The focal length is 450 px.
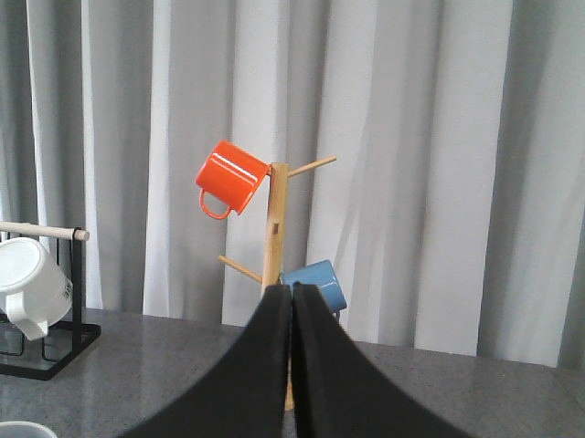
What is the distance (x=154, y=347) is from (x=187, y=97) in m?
0.38

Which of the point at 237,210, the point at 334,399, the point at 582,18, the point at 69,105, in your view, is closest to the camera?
the point at 334,399

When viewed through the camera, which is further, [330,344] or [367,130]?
[367,130]

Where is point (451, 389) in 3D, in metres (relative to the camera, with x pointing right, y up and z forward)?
(0.221, -0.247, 0.620)

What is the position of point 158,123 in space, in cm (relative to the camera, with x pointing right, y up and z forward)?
(-19.7, 12.8, 68.2)

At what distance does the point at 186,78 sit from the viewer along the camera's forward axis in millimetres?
677

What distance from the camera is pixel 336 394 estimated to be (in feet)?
0.22

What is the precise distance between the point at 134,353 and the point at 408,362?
399 millimetres

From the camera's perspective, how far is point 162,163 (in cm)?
69.5

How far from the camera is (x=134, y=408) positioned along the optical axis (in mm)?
528

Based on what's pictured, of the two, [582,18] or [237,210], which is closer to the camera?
[237,210]

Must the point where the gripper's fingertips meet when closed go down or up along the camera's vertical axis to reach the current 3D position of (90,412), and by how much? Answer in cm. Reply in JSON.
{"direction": "down", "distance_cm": 20.0}

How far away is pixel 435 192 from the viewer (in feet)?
2.24

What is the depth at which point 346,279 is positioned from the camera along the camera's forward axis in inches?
28.35

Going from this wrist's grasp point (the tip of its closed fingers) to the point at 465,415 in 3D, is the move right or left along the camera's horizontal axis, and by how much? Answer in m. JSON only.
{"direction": "right", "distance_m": 0.216}

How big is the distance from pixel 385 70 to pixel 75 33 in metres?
0.47

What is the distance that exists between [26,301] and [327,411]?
1.849 ft

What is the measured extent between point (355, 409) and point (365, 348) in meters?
0.69

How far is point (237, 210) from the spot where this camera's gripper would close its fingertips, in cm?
43.3

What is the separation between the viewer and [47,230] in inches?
23.39

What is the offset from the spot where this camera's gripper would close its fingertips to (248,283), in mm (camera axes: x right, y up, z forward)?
(-71, -93, 629)

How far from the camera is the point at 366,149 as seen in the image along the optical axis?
659mm

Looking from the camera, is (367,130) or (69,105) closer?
(367,130)

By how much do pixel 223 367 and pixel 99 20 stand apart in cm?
71.4

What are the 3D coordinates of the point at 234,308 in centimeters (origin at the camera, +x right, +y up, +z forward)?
(-9.3, -17.1, 76.4)

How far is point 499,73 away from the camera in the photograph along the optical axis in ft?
2.05

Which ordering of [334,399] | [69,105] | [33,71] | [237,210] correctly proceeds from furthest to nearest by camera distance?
1. [69,105]
2. [33,71]
3. [237,210]
4. [334,399]
